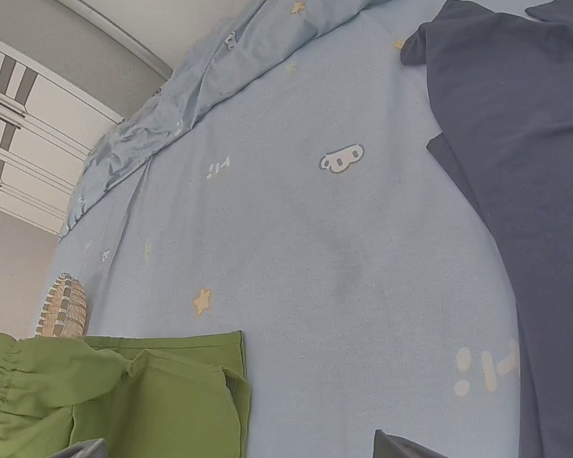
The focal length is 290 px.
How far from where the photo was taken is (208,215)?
1.401 ft

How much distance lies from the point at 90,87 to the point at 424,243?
4.992 feet

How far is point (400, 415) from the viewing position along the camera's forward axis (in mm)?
169

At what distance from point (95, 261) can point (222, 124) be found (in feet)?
1.587

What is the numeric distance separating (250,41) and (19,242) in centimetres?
270.4

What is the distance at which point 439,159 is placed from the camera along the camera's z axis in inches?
10.34

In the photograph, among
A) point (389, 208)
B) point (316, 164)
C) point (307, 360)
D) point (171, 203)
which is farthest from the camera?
point (171, 203)

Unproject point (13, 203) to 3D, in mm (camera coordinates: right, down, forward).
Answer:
(-2068, -342, 1652)

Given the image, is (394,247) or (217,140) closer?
(394,247)

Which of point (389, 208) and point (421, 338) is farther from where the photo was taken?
point (389, 208)

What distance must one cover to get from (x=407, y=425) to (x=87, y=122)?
1.677 m

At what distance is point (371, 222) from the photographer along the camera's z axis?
0.269m

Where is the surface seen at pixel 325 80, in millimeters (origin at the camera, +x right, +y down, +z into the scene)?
(63, -226, 434)

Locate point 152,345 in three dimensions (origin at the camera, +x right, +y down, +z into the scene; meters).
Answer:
(-0.172, 0.146, 0.322)

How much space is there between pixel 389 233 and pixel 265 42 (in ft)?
1.653

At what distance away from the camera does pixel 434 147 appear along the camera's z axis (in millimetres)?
271

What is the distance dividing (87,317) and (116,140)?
623 mm

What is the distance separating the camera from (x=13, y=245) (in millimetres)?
1883

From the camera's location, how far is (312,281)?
0.270 metres

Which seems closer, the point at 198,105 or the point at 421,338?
the point at 421,338

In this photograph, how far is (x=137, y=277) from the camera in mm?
469

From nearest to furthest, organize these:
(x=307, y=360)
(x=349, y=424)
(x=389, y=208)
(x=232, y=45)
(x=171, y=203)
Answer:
(x=349, y=424) → (x=307, y=360) → (x=389, y=208) → (x=171, y=203) → (x=232, y=45)

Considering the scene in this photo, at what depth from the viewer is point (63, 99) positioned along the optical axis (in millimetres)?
1106
